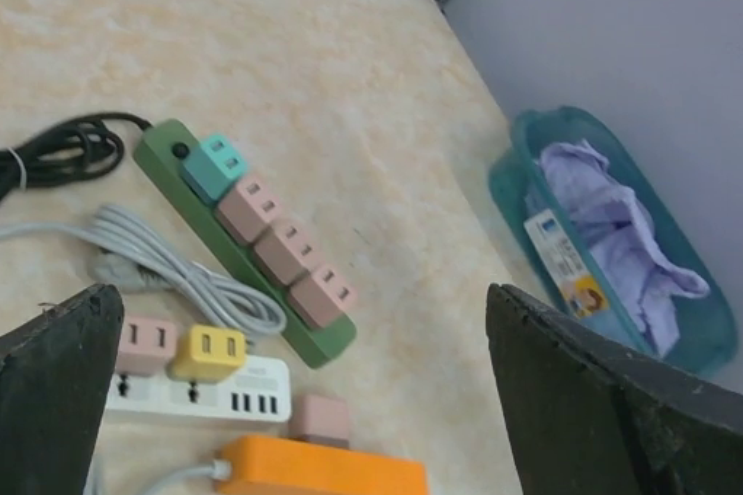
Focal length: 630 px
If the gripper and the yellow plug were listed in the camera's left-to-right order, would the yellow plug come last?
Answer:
no
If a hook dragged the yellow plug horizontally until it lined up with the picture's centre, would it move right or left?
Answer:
right
